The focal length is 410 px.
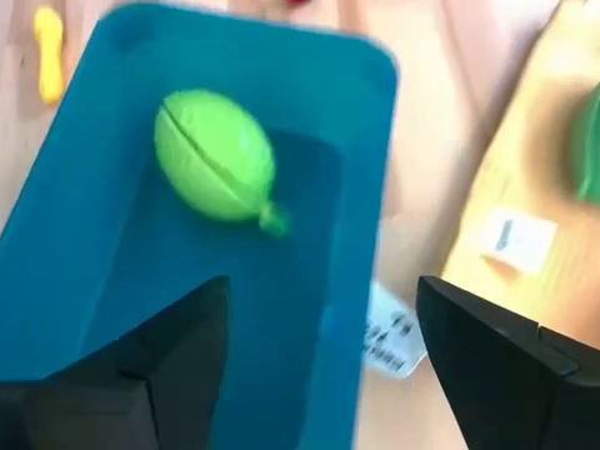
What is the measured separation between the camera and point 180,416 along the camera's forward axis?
0.227 ft

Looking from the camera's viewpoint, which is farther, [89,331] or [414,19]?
[414,19]

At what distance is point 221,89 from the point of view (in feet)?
0.690

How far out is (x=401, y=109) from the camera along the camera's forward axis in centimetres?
23.8

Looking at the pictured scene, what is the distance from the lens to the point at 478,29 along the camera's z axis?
261mm

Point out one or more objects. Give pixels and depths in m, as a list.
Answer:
- light green fruit (215, 155): 0.170 m
- teal tupperware (86, 250): 0.180 m

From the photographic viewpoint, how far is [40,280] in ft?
0.496

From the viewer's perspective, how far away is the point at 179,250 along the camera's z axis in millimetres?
202

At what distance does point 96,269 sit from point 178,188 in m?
0.056

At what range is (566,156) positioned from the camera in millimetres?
220

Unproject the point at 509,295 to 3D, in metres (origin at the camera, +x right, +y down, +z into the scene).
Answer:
(0.101, 0.034, 0.197)

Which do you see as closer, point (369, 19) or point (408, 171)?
point (408, 171)

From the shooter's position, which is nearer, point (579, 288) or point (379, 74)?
point (379, 74)

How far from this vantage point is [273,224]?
0.668 ft

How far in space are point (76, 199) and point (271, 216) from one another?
0.282 feet

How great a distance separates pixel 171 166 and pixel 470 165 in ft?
0.522

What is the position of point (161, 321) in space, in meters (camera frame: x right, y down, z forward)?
(-0.026, 0.018, 0.076)

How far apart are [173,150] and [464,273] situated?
0.473 ft
